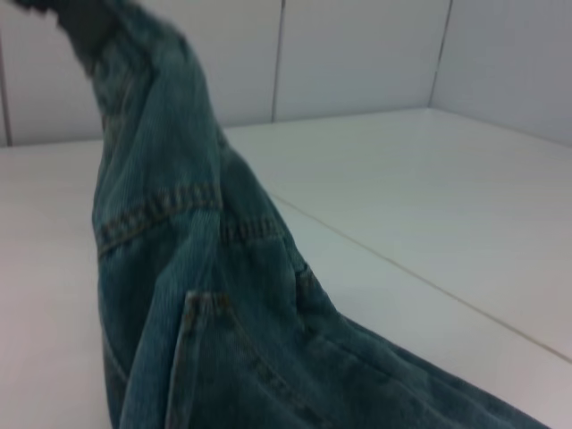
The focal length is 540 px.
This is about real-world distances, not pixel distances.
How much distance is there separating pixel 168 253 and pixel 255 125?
0.609m

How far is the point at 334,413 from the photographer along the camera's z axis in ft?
0.938

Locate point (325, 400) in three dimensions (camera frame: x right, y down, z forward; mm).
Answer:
(18, 99, 292)

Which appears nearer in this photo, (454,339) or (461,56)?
(454,339)

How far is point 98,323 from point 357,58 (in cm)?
72.4

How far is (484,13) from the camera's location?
98.8 cm

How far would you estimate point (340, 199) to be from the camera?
60.3cm

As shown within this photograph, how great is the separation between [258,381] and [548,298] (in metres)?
0.274

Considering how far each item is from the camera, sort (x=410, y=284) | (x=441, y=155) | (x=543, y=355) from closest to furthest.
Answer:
1. (x=543, y=355)
2. (x=410, y=284)
3. (x=441, y=155)

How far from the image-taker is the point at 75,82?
0.675 metres

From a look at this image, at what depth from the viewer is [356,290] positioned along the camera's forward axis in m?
0.423

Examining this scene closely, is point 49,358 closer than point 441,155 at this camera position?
Yes

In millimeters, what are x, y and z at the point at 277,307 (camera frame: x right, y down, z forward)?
(-9, 55, 328)

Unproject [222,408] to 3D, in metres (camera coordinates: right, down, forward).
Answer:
(-0.035, 0.097, 0.275)

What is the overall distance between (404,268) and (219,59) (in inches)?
18.11

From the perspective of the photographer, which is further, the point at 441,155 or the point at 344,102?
the point at 344,102

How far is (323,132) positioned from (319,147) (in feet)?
0.300

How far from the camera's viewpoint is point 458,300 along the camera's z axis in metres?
0.427

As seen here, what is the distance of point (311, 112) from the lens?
931 mm

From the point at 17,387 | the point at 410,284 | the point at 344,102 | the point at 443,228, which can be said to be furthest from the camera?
the point at 344,102

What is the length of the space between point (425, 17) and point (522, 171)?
0.381m

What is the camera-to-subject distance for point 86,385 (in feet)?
0.980

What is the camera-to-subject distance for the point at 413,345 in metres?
0.364
